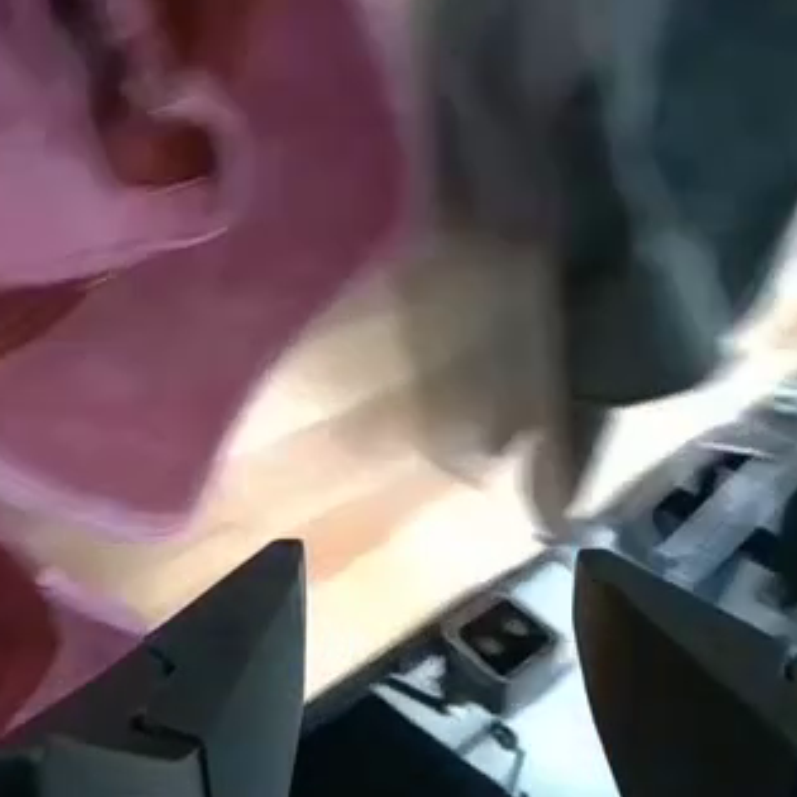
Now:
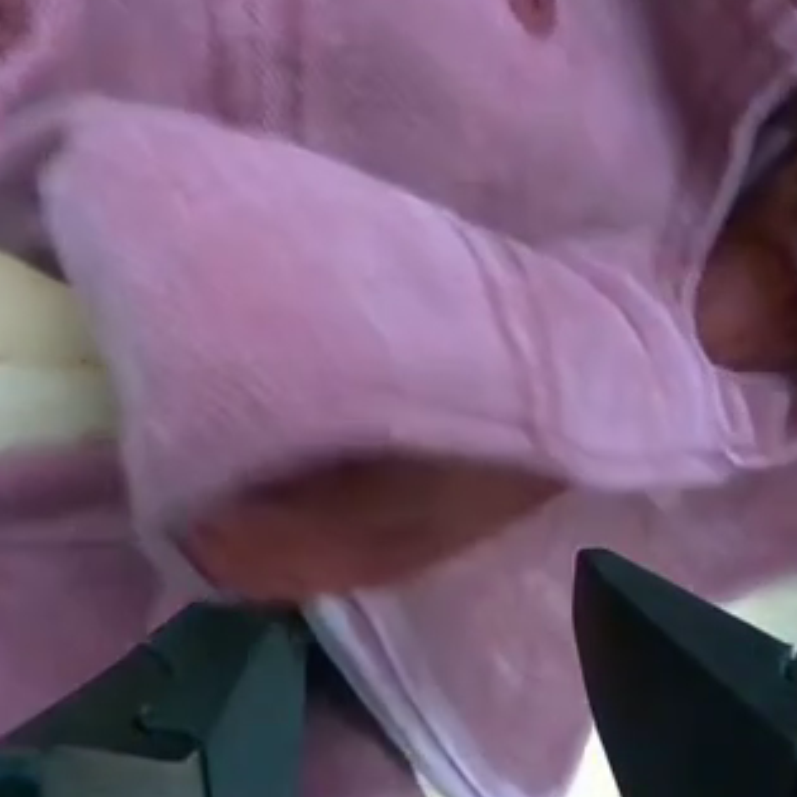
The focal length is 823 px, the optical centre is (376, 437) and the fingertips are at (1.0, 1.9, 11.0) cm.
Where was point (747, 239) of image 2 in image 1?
[110, 98]
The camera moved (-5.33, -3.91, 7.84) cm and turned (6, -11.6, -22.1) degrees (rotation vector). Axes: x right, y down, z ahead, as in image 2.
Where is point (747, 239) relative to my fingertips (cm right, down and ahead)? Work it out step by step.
In image 1: (110, 98)
Lens distortion: small
Corrected for the turn = (110, 98) rotated by (-6, 11.6, 22.1) degrees = (407, 162)
Shift in x = 407 − 747 = -340 px
Pixels from centre = 407 − 376 = 31 px
Depth = (focal length × move right − pixels from centre × move ahead) ÷ shift = (823 × (-5.33) − 31 × 7.84) ÷ (-340) = (-4386.59 − 243.04) ÷ (-340) = -4629.63 ÷ (-340) = 13.6 cm
Right of the camera = (x − centre x) × depth ÷ focal length = (747 − 376) × 13.6 ÷ 823 = 6.1 cm
Down from the camera = (y − centre y) × depth ÷ focal length = (239 − 437) × 13.6 ÷ 823 = -3.3 cm
Offset = (right, down, depth) − fingertips = (6.1, -3.3, 13.6) − (1.0, 1.9, 11.0) = (5.1, -5.2, 2.6) cm
Is that point where the fingertips would close? no
